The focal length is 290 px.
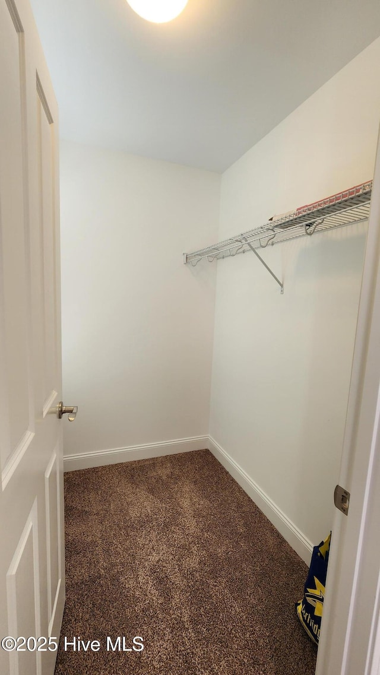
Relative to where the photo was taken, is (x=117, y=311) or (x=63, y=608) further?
(x=117, y=311)

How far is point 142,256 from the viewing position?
2.27m

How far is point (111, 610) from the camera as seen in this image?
126 centimetres

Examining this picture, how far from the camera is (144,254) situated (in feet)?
7.47

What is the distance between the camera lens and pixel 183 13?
110 centimetres

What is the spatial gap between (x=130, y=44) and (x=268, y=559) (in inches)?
102

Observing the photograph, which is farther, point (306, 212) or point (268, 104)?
point (268, 104)

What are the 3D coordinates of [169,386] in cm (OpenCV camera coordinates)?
(-18, 43, 251)

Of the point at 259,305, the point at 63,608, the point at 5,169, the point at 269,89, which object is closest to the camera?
the point at 5,169

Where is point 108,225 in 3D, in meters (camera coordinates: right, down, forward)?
(-0.61, -0.84, 2.15)

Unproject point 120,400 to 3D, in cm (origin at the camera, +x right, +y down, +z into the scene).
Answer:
(-57, 52, 237)

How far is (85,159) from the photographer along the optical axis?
2.04 meters

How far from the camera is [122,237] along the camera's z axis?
7.19 feet

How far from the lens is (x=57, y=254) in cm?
108

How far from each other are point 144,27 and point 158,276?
55.4 inches

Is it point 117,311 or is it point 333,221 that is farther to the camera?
point 117,311

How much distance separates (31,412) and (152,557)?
4.26 feet

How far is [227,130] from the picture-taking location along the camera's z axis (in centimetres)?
183

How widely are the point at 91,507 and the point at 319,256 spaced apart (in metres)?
2.06

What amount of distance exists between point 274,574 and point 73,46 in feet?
8.78

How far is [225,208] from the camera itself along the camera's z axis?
235 cm

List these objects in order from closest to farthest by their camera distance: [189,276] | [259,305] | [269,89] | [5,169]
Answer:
[5,169] → [269,89] → [259,305] → [189,276]

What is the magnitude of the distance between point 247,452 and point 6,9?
2.27 metres
